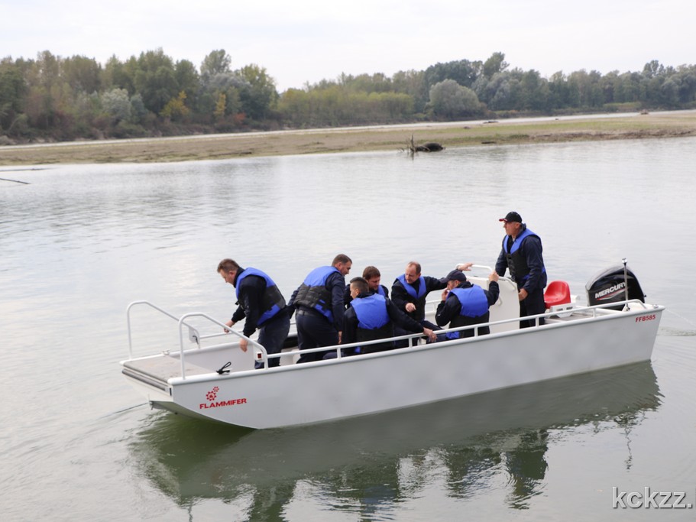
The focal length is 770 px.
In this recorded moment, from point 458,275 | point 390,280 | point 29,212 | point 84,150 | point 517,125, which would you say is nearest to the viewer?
point 458,275

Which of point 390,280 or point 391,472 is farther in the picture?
point 390,280

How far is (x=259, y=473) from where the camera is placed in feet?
25.0

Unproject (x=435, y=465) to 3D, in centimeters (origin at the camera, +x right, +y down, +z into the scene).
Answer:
(87, 204, 769)

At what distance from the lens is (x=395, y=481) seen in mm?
7399

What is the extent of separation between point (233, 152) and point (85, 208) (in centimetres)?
3022

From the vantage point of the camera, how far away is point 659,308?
978 cm

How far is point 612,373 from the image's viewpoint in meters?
9.85

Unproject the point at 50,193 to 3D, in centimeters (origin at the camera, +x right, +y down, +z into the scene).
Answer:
(-1361, -307, 3509)

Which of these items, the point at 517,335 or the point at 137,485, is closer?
the point at 137,485

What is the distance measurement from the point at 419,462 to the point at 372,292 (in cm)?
191

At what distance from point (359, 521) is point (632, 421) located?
366 cm

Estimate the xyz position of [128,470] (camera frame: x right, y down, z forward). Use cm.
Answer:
(-222, 212, 777)

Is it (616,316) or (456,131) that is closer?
(616,316)

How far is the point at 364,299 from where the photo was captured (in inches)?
332

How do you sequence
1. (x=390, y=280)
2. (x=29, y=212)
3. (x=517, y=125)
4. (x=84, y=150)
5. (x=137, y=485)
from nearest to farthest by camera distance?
(x=137, y=485), (x=390, y=280), (x=29, y=212), (x=84, y=150), (x=517, y=125)

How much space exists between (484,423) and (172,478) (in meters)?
3.42

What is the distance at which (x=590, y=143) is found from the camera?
5419 cm

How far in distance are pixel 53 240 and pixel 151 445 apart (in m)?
15.3

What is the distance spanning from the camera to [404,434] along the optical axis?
27.3 feet

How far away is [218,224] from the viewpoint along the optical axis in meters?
23.8

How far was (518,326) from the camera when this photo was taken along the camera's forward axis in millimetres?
9739

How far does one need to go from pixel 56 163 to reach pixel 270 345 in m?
50.7
